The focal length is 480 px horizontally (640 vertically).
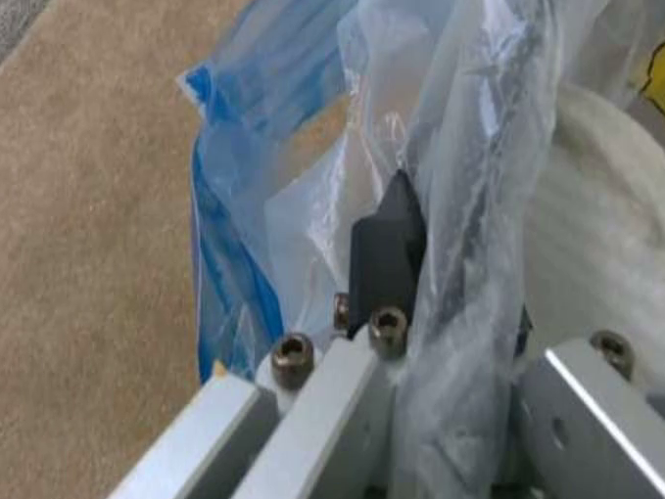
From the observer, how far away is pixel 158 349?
45.4 centimetres

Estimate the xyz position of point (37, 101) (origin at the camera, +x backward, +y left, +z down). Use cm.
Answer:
(-51.6, 30.4, -11.6)

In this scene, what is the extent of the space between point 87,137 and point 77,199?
0.053 metres

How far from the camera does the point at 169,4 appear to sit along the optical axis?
560 mm

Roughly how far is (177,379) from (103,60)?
0.280m

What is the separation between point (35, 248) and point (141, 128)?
0.425 feet

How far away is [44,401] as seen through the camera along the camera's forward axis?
437 mm

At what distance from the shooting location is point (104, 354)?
45.0cm

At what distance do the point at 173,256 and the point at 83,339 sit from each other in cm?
9.3

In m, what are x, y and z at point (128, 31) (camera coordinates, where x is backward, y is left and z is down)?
(-0.547, 0.227, -0.184)

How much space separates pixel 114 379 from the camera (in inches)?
17.54

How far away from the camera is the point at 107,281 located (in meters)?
0.469

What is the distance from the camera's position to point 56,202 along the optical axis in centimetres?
48.7

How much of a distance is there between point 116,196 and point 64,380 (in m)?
0.136

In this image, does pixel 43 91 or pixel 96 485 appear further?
pixel 43 91

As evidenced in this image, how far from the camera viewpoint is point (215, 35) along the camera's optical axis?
551mm

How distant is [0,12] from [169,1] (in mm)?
182

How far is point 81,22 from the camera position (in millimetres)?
546

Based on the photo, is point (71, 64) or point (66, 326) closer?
point (66, 326)

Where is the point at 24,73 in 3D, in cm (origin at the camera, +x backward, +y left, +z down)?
(-52.3, 32.3, -14.0)
